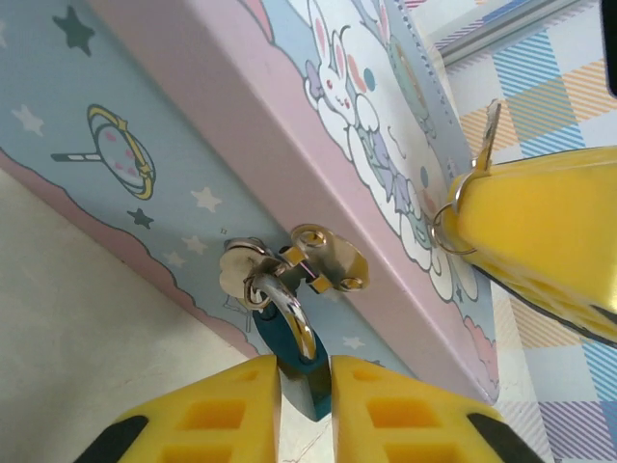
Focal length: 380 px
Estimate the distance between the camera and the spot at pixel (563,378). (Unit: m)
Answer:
approx. 0.614 m
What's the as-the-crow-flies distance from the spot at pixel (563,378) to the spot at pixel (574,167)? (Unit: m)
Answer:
approx. 0.692 m
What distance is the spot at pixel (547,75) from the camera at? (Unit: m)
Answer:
approx. 0.648 m
